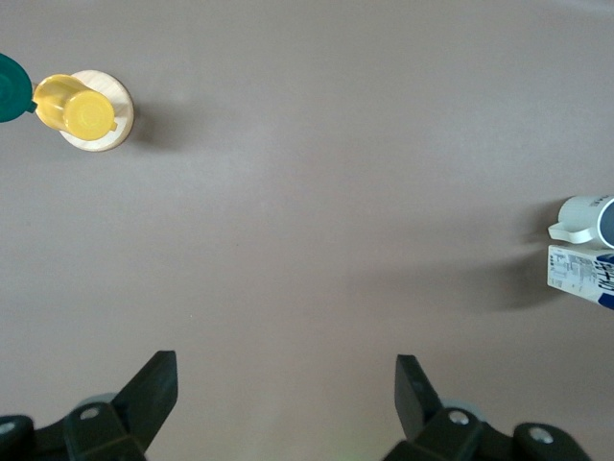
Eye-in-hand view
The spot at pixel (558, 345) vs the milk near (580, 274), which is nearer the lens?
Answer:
The milk near (580, 274).
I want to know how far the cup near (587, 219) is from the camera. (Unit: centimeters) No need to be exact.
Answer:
56 cm.
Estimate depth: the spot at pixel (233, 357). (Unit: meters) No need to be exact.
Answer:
0.68 m.
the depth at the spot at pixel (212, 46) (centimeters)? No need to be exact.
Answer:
61 cm.
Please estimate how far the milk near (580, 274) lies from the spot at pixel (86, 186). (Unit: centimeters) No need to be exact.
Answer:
82 cm.
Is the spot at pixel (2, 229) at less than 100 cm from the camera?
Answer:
Yes.
